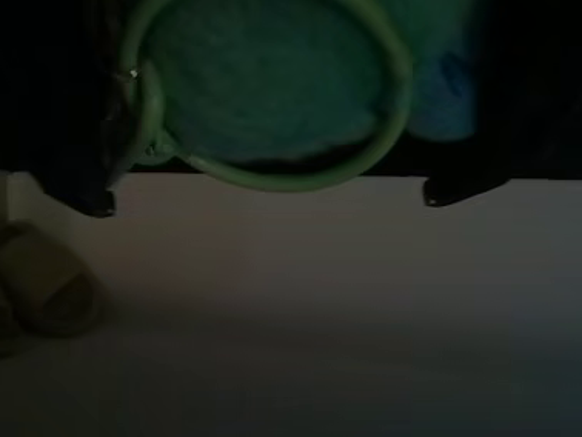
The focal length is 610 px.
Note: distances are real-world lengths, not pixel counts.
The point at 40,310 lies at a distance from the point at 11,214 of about 18 cm.
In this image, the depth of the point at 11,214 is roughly 85 cm.
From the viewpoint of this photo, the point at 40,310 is 75 cm away.
